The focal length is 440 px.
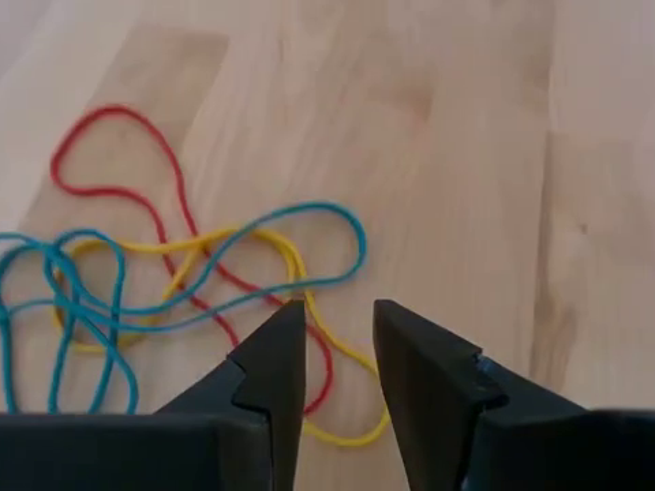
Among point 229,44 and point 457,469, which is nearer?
point 457,469

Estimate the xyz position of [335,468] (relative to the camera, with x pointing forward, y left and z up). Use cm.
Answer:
(13.0, -0.2, -6.6)

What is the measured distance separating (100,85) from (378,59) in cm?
12.3

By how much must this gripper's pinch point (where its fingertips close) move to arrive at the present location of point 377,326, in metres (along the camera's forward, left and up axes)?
(-0.009, -0.009, 0.002)

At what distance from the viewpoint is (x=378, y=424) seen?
13.5cm

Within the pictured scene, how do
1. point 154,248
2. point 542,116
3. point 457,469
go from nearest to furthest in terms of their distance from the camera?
point 457,469 → point 154,248 → point 542,116

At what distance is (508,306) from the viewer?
0.501 ft

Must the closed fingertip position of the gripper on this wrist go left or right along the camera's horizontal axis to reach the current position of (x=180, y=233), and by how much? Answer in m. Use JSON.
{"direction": "left", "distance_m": 0.056}

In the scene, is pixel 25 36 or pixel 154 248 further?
pixel 25 36

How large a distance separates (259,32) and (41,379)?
6.62 inches

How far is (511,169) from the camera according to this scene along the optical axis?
17.5 centimetres

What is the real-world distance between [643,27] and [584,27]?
26 mm

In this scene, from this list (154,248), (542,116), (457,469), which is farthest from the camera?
(542,116)

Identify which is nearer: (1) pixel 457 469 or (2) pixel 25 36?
(1) pixel 457 469

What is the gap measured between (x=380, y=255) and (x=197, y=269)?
0.065m

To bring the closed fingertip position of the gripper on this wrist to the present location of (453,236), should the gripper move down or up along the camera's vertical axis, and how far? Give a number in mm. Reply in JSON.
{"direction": "up", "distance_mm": 23}

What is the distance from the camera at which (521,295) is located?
0.507 ft

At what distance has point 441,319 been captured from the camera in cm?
15.0

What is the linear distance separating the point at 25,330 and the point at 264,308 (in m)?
0.081

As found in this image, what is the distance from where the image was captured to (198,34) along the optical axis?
7.88 inches

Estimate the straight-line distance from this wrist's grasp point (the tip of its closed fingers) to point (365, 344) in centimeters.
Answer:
3.9

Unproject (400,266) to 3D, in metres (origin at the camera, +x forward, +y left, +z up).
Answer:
(0.157, -0.025, -0.007)

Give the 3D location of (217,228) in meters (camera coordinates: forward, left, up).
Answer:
(0.160, 0.040, 0.006)

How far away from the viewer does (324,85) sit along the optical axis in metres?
0.190

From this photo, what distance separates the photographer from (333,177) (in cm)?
17.1

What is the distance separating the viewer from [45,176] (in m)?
0.166

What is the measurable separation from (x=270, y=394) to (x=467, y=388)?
2.8cm
